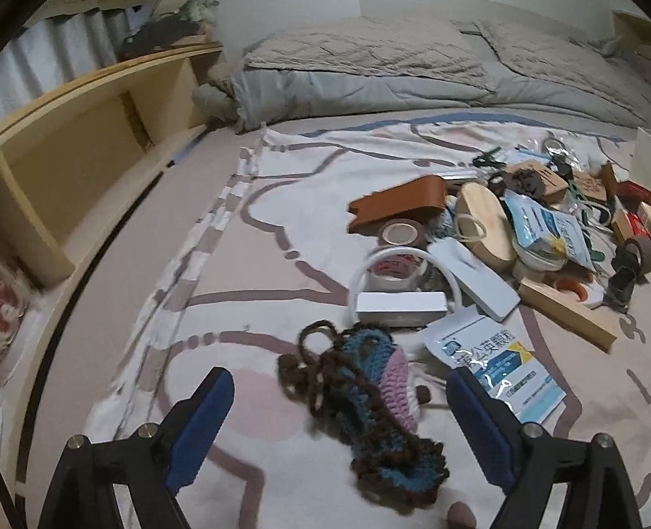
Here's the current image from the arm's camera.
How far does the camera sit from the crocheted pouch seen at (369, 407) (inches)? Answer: 4.8
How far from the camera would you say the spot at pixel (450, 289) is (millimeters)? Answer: 196
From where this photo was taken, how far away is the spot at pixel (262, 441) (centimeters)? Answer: 14.4
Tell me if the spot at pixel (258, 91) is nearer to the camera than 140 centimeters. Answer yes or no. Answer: yes
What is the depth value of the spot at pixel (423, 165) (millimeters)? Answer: 368
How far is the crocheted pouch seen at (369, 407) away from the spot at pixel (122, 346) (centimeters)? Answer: 24.8
